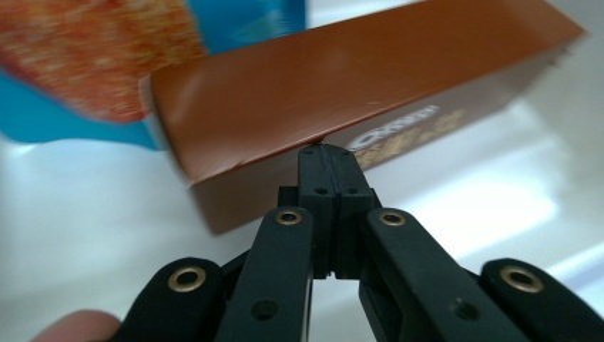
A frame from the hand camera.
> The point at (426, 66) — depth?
Around 12.1cm.
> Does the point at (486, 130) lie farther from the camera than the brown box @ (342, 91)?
Yes.
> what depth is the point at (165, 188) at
Around 14.8cm.
